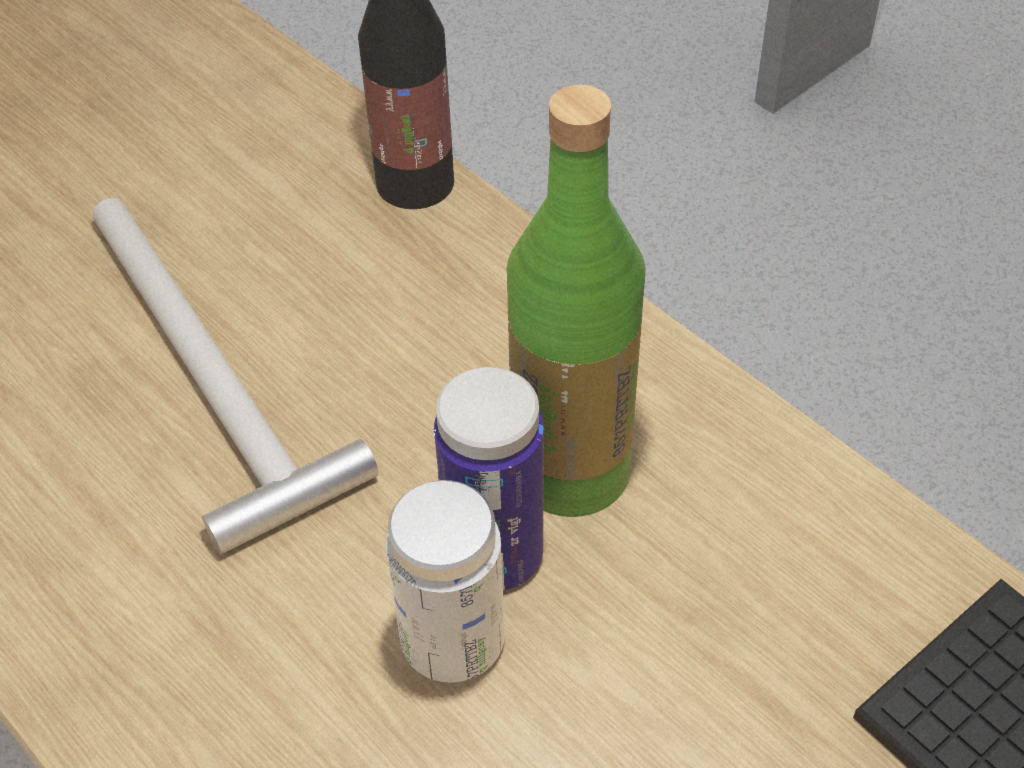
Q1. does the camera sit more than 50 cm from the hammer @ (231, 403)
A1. Yes.

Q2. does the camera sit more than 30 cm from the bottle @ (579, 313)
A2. Yes.

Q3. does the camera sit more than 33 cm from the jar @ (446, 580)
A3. Yes.

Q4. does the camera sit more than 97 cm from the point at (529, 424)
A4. No.

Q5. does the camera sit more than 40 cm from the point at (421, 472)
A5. Yes.

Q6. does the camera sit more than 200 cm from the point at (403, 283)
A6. No.

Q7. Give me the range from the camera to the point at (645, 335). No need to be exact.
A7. 101 cm.

